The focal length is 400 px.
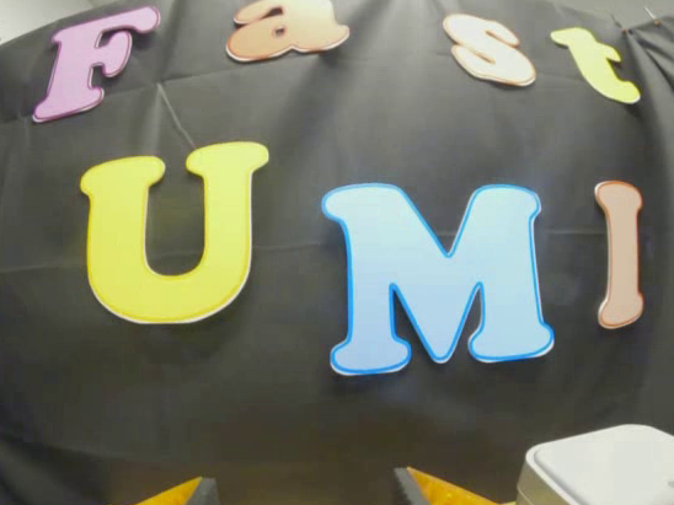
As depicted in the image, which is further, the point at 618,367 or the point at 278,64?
the point at 278,64

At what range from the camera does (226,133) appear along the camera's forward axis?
0.639 metres

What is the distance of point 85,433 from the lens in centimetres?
53.7

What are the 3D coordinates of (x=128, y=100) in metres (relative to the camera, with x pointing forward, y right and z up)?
(0.646, -0.395, 0.359)

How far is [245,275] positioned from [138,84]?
0.505 metres

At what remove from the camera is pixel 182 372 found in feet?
1.865

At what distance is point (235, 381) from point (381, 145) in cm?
50.3

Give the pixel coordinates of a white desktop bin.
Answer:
(622, 485)

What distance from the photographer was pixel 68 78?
0.653 metres

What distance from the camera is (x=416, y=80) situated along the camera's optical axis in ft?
2.215

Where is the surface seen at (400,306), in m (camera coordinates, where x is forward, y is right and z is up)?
(0.601, 0.100, -0.094)

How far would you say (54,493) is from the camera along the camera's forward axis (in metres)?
0.508

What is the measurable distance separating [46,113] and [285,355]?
77.3 centimetres

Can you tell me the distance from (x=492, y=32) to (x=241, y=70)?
1.739ft

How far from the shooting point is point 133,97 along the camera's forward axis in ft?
2.125

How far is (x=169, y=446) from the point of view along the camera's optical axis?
0.546 meters
